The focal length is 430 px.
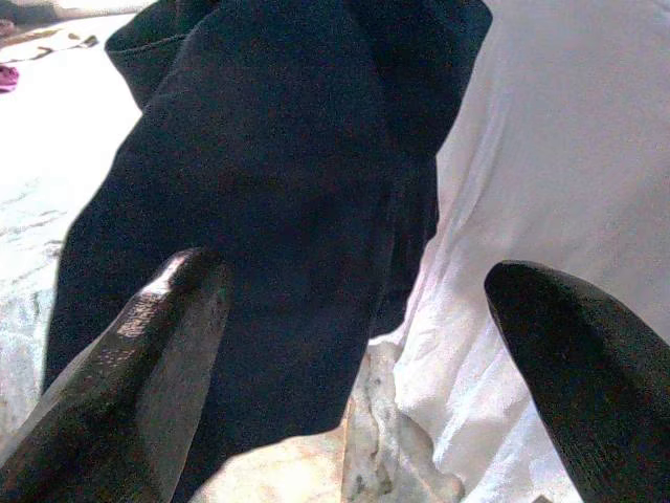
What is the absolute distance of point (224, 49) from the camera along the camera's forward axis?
12.1 centimetres

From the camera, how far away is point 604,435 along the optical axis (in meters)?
0.066

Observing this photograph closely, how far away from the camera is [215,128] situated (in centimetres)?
12.2

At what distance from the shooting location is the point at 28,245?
106.9 centimetres

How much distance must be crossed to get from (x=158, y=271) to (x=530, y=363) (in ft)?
0.258

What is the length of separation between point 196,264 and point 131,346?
0.027 m

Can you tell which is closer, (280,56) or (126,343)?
(126,343)

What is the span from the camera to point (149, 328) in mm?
67

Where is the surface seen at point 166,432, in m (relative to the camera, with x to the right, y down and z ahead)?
(-0.028, 0.029, 0.069)

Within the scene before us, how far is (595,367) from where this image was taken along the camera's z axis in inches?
2.70

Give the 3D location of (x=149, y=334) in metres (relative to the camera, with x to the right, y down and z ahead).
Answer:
(-0.029, 0.013, 0.066)

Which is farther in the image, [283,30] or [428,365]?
[428,365]

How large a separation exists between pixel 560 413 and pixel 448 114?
0.127 metres

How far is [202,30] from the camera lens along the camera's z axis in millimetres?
121

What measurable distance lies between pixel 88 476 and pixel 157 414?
13 millimetres

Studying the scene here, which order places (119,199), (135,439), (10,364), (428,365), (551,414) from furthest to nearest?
(10,364) → (428,365) → (119,199) → (551,414) → (135,439)

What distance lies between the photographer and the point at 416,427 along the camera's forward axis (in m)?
0.795

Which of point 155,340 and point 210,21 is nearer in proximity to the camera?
point 155,340

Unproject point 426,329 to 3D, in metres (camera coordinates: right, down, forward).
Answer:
(0.136, 0.120, 0.658)

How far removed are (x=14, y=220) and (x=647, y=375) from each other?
1403mm

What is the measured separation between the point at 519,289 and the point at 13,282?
3.964ft

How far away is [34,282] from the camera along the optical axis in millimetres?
994

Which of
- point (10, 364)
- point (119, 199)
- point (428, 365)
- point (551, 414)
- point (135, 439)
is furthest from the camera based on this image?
point (10, 364)
